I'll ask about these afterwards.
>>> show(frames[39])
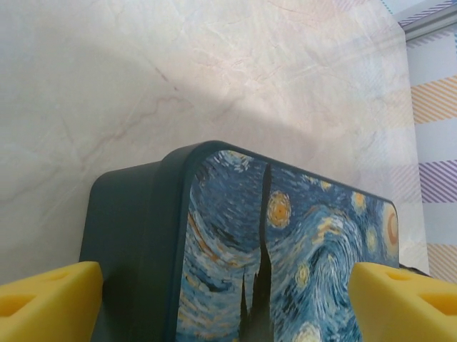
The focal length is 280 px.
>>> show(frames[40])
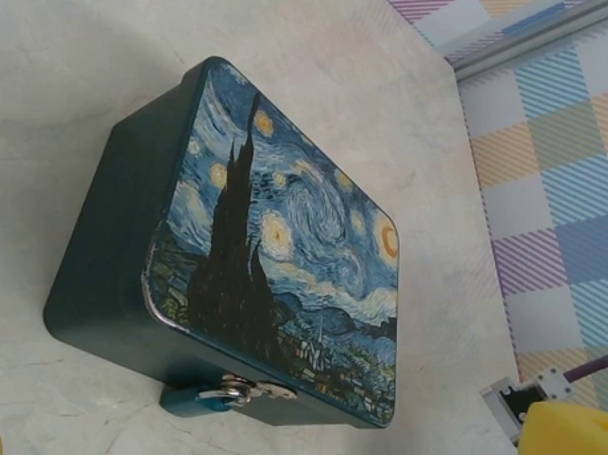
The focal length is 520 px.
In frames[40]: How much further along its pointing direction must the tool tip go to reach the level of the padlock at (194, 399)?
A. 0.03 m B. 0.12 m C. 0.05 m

B.

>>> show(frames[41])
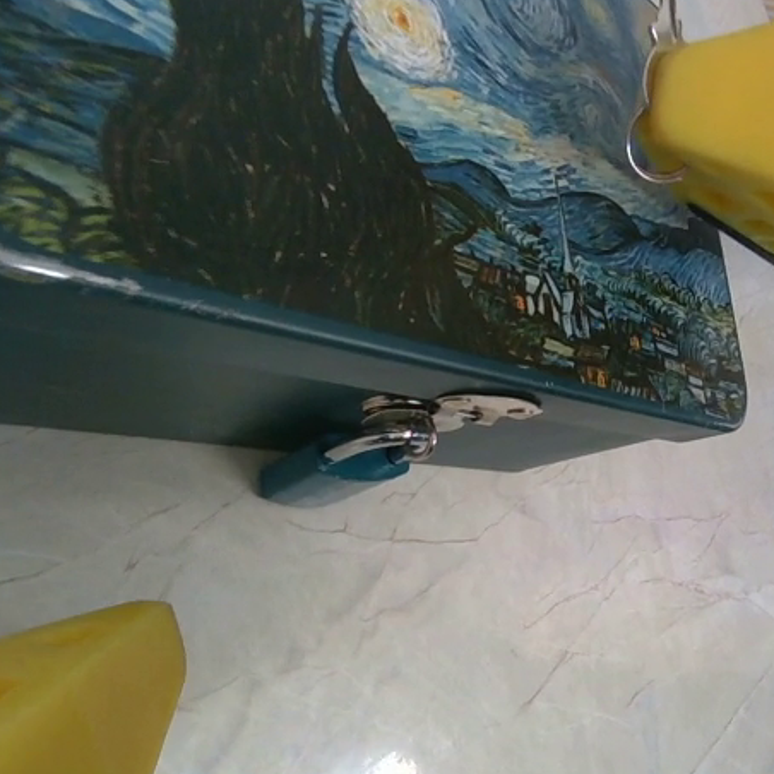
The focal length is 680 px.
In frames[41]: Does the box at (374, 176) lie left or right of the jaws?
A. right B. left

B.

